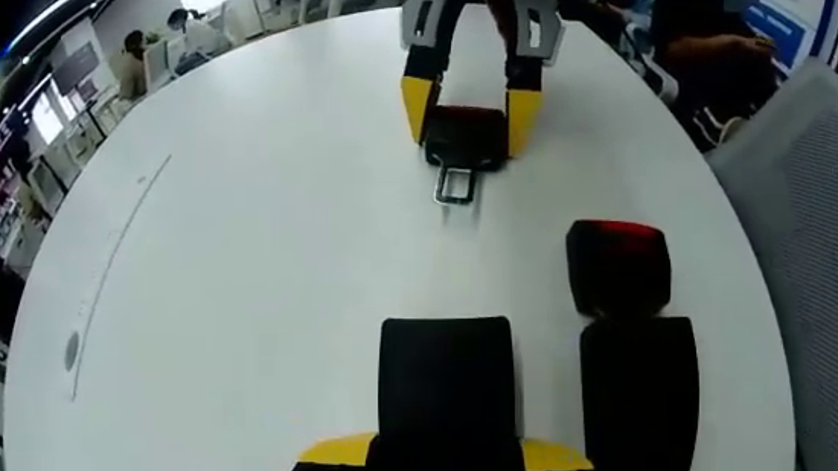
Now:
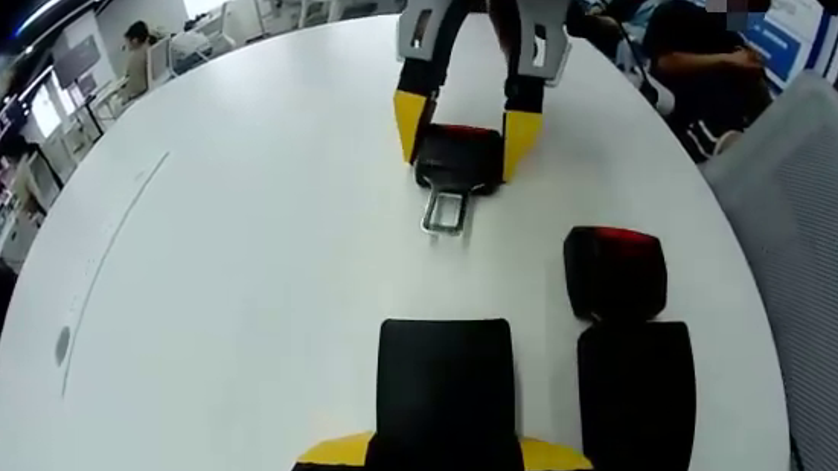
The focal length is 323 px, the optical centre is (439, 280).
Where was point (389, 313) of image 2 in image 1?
[391, 310]
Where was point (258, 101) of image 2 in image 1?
[258, 104]
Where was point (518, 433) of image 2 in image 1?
[519, 434]
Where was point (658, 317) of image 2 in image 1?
[662, 312]
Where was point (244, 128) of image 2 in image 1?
[246, 133]
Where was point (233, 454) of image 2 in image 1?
[245, 455]
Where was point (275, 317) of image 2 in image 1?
[281, 323]
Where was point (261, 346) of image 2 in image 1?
[268, 351]
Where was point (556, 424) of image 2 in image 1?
[554, 424]
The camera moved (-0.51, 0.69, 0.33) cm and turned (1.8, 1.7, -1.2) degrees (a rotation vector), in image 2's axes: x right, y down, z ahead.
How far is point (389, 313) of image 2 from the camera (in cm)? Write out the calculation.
Same point in image 1: (391, 310)
Lens distortion: small
Corrected for the turn = (391, 310) rotated by (-1.8, -1.7, 1.2) degrees = (380, 319)
Shift in x = 380 - 389 = -9 px, too small to triangulate
Depth: about 15.4 cm
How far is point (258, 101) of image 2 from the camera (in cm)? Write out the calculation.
Same point in image 1: (258, 104)
Lens distortion: too large to triangulate
Depth: about 27.8 cm
